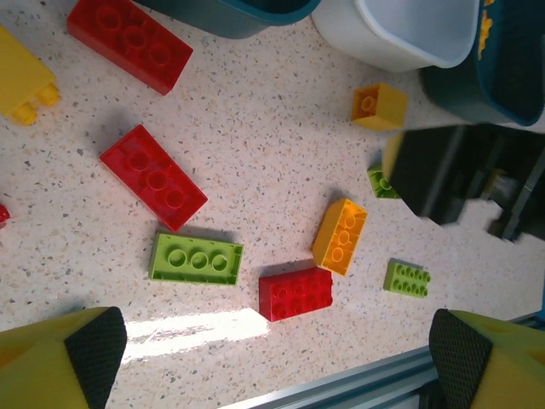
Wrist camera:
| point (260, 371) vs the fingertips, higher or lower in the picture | Lower. |
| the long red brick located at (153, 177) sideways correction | Left by 78 mm. |
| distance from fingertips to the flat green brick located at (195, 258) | 155 mm. |
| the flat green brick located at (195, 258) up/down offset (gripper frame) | Down by 70 mm. |
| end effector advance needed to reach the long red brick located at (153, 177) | 122 mm. |
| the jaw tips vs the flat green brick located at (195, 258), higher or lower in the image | Lower. |
